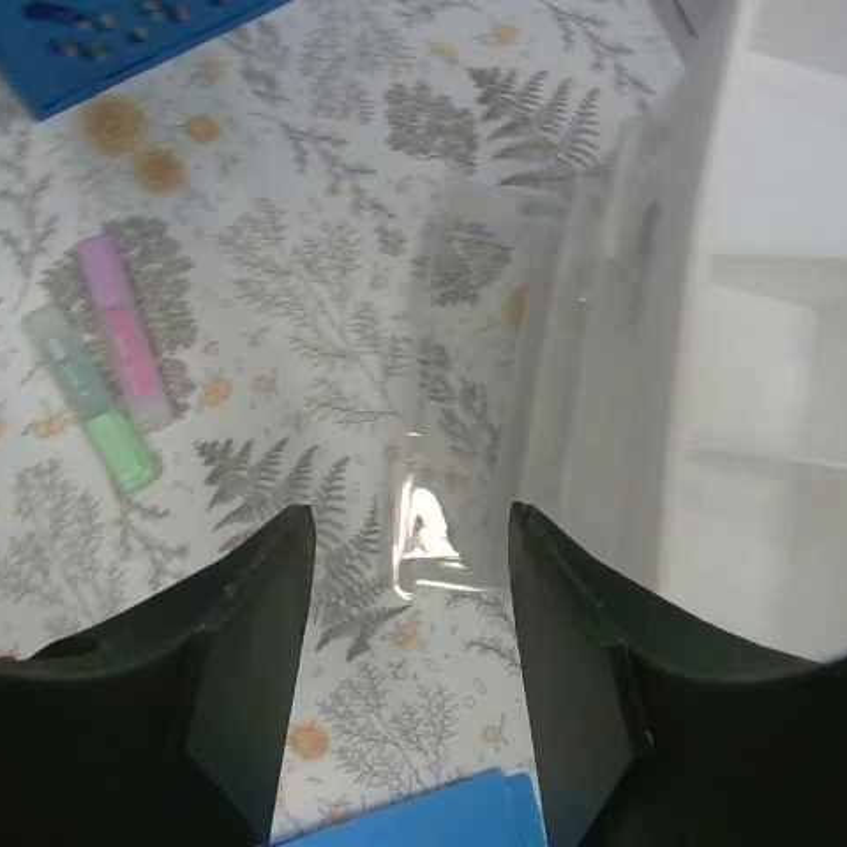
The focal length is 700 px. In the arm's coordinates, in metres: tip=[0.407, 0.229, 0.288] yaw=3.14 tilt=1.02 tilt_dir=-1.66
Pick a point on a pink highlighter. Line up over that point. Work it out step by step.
Pink highlighter: pixel (108, 283)
Spot straight below the gripper: (354, 528)
Error right in the picture: about -0.143 m
Error up in the picture: about 0.139 m
Picture right, in the arm's axes = (cos(yaw), sin(yaw)) = (cos(3.14), sin(3.14)) = (-1.000, 0.002)
Picture up, in the arm's axes = (-sin(yaw), cos(yaw)) = (-0.002, -1.000)
Move = error right * picture right + error up * picture up = -0.143 * (-1.000, 0.002) + 0.139 * (-0.002, -1.000) = (0.143, -0.139) m
New position = tip + move = (0.407, 0.229) + (0.143, -0.139) = (0.550, 0.090) m
Length of the move = sqrt(0.143^2 + (-0.139)^2) = 0.199 m
Lined up before the move (within 0.02 m)? 0.199 >= 0.02, so no
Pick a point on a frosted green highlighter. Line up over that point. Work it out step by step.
Frosted green highlighter: pixel (120, 445)
Spot straight below the gripper: (354, 528)
Error right in the picture: about -0.136 m
Error up in the picture: about 0.048 m
Picture right, in the arm's axes = (cos(yaw), sin(yaw)) = (cos(3.14), sin(3.14)) = (-1.000, 0.002)
Picture up, in the arm's axes = (-sin(yaw), cos(yaw)) = (-0.002, -1.000)
Move = error right * picture right + error up * picture up = -0.136 * (-1.000, 0.002) + 0.048 * (-0.002, -1.000) = (0.136, -0.048) m
New position = tip + move = (0.407, 0.229) + (0.136, -0.048) = (0.543, 0.181) m
Length of the move = sqrt(0.136^2 + (-0.048)^2) = 0.144 m
Lined up before the move (within 0.02 m)? 0.144 >= 0.02, so no
